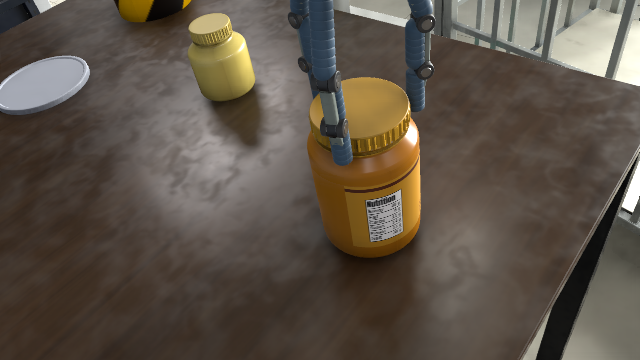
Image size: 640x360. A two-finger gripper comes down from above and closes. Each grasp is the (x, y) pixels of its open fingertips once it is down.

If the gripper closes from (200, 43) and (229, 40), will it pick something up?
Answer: No

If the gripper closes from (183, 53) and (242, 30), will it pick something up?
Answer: Yes

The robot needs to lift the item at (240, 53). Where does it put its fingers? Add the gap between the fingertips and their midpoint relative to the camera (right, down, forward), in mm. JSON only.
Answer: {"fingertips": [[183, 55], [247, 37]], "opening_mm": 90, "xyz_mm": [-141, -182, 710]}

